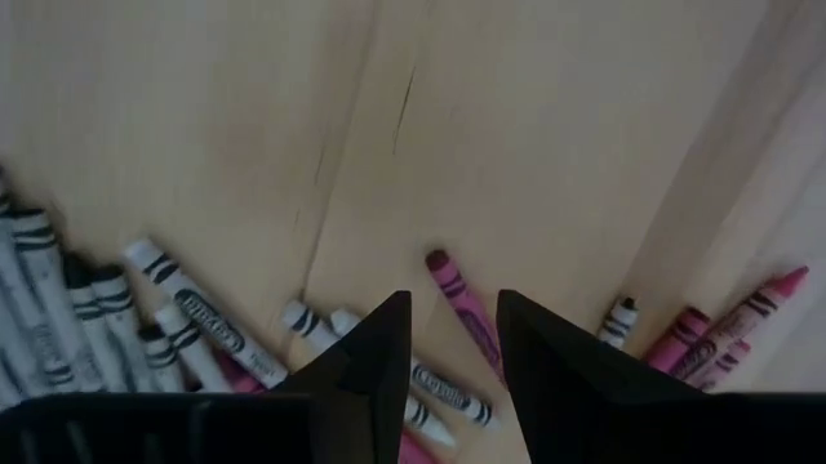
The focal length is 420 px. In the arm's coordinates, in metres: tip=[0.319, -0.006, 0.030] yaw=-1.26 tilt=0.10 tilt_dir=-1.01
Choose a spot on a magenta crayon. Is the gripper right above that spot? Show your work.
Magenta crayon: pixel (469, 307)
Going straight down, the gripper lands at: (438, 251)
Gap right in the picture ≈ 0.012 m
Gap up in the picture ≈ -0.022 m
Picture right, in the arm's axes = (cos(yaw), sin(yaw)) = (cos(-1.26), sin(-1.26)) = (0.306, -0.952)
Picture up, in the arm's axes = (-sin(yaw), cos(yaw)) = (0.952, 0.306)
Move = gap right × picture right + gap up × picture up = 0.012 × (0.306, -0.952) + (-0.022) × (0.952, 0.306) = (-0.017, -0.018) m
New position = tip + move = (0.319, -0.006) + (-0.017, -0.018) = (0.302, -0.024) m
Distance to move = √((-0.017)² + (-0.018)²) = 0.025 m
Lined up (within 0.02 m)? 0.025 ≥ 0.02, so no
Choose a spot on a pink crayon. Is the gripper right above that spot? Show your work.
Pink crayon: pixel (762, 304)
Going straight down, the gripper lands at: (438, 251)
Gap right in the picture ≈ 0.129 m
Gap up in the picture ≈ -0.027 m
Picture right, in the arm's axes = (cos(yaw), sin(yaw)) = (cos(-1.26), sin(-1.26)) = (0.306, -0.952)
Picture up, in the arm's axes = (-sin(yaw), cos(yaw)) = (0.952, 0.306)
Move = gap right × picture right + gap up × picture up = 0.129 × (0.306, -0.952) + (-0.027) × (0.952, 0.306) = (0.014, -0.131) m
New position = tip + move = (0.319, -0.006) + (0.014, -0.131) = (0.333, -0.137) m
Distance to move = √(0.014² + (-0.131)²) = 0.132 m
Lined up (within 0.02 m)? 0.132 ≥ 0.02, so no
